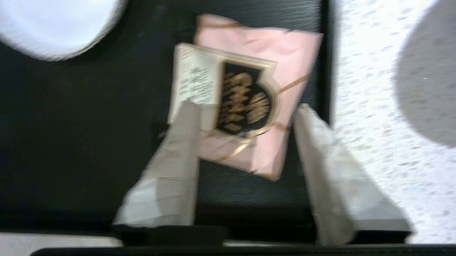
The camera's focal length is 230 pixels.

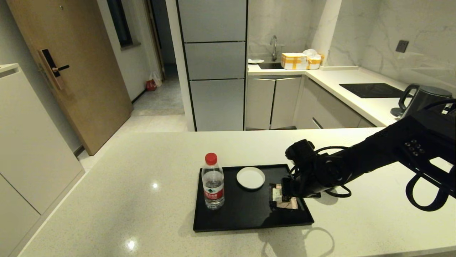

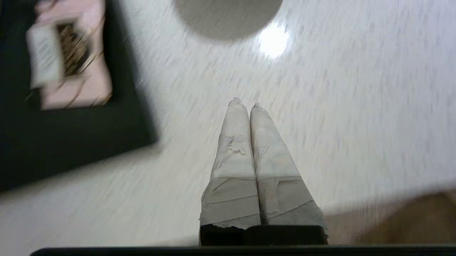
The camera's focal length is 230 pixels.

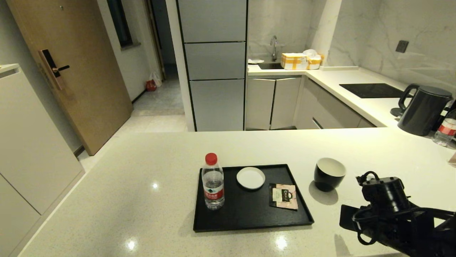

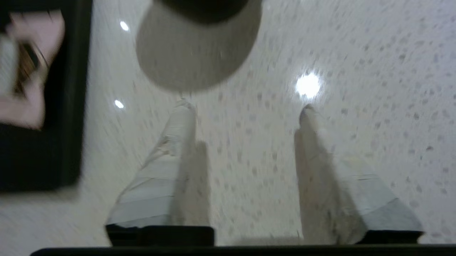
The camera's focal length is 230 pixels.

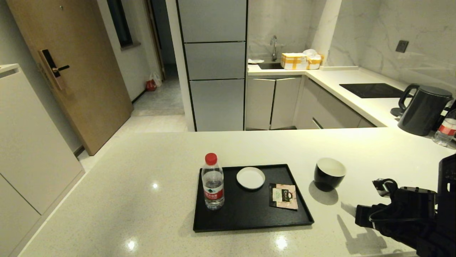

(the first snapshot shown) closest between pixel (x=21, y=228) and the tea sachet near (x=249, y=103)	The tea sachet near (x=249, y=103).
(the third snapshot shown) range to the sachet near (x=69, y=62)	18.7 centimetres.
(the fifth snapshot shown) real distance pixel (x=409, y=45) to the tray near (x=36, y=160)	26.3 centimetres.
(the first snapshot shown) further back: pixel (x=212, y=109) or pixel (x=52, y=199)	Pixel (x=52, y=199).
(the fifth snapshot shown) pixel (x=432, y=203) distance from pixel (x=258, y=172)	9.0 centimetres.
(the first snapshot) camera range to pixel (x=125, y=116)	14.3 centimetres.
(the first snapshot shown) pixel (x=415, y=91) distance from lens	13.7 centimetres.
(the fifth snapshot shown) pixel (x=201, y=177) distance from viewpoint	15.1 centimetres.
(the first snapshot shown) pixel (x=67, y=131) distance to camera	15.1 centimetres.
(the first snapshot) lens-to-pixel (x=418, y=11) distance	12.3 centimetres.
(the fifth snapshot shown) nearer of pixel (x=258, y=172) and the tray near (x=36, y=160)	Pixel (x=258, y=172).
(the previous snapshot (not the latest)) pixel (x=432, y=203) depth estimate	11.6 centimetres.
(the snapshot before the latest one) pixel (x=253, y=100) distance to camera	14.8 centimetres.
